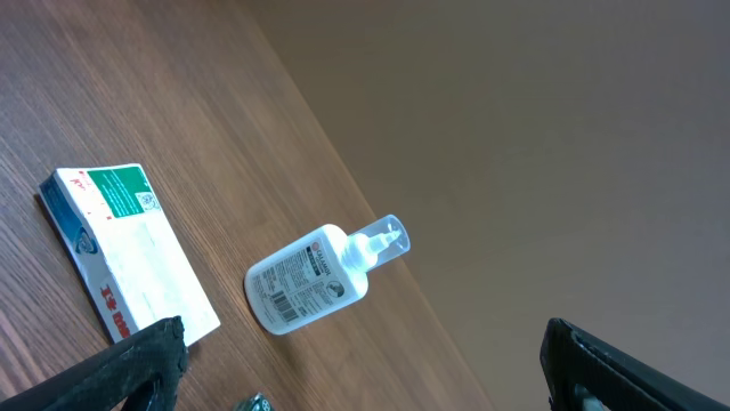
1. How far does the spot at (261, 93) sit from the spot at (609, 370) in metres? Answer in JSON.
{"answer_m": 0.510}
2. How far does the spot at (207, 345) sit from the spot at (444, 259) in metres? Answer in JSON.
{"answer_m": 0.452}
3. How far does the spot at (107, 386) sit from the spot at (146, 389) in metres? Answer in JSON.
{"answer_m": 0.016}
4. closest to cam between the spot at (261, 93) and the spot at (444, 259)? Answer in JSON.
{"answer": "spot at (261, 93)"}
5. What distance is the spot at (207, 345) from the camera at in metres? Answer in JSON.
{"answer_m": 0.255}
